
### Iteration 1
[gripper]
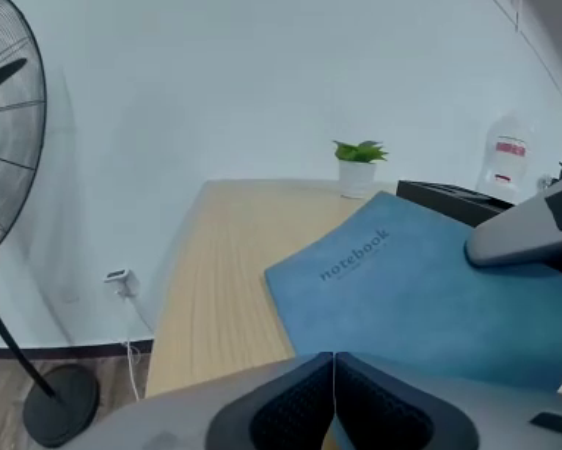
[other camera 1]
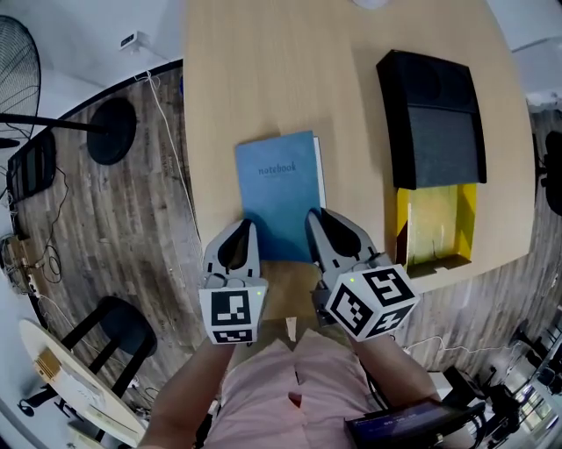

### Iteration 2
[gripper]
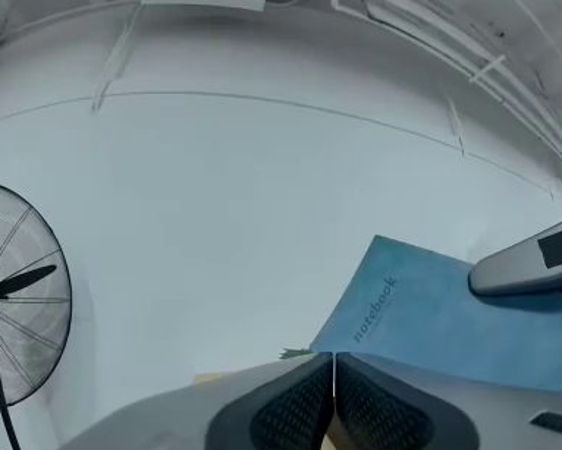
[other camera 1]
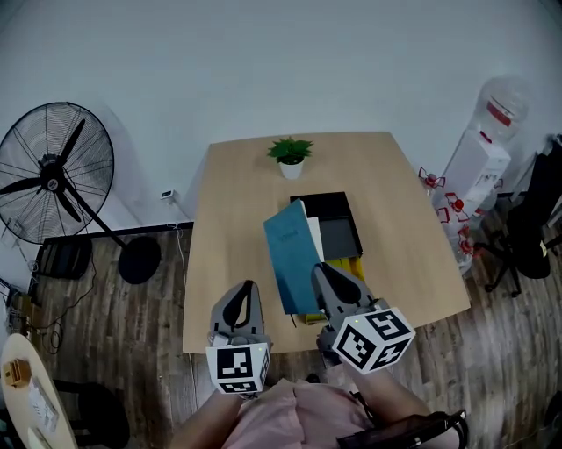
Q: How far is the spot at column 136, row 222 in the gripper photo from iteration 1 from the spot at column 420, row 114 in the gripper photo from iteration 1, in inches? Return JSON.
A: {"answer_in": 49.4}
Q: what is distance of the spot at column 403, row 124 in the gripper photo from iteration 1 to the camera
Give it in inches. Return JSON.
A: {"answer_in": 33.9}
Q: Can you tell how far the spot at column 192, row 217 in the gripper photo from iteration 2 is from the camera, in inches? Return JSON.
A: {"answer_in": 37.7}
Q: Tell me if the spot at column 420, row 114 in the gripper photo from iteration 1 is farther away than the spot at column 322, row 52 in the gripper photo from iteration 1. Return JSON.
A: {"answer": true}
